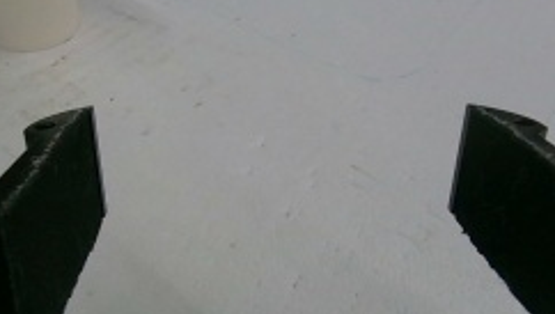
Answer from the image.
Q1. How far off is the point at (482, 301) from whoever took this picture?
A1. 18.9 centimeters

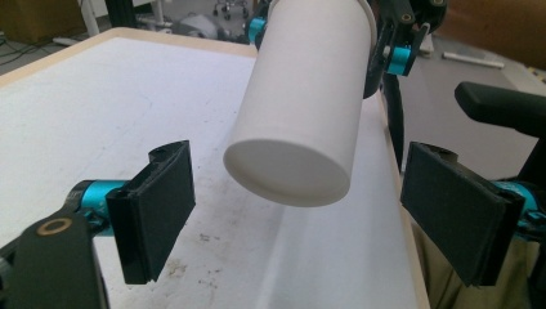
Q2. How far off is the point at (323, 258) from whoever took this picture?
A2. 21.7 centimeters

